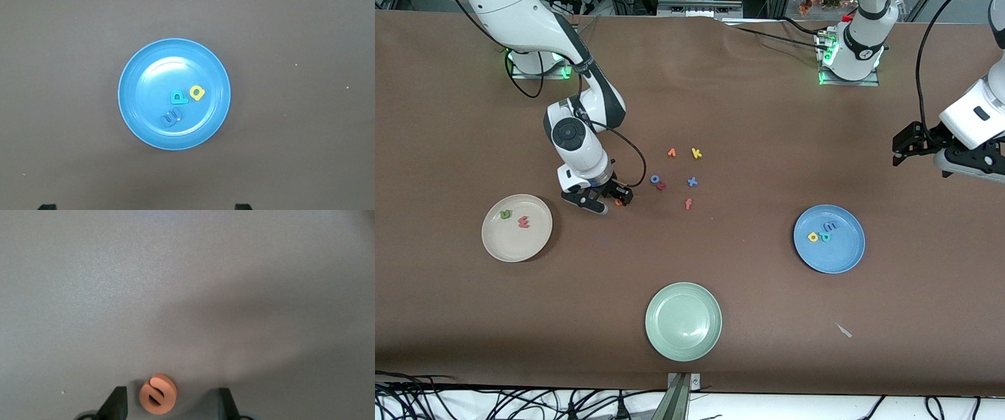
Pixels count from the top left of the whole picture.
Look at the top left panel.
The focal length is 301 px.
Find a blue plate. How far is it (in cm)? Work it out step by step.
Location: (140, 109)
Edges: (118, 94), (230, 94)
Size in pixels = 230 - 118 = 112 px
Real size ~ 19.7 cm
Depth = focal length * real size / size in pixels = 301 * 19.7 / 112 = 52.9 cm
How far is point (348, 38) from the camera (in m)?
0.55
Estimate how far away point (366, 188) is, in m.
0.57
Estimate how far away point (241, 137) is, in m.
0.56
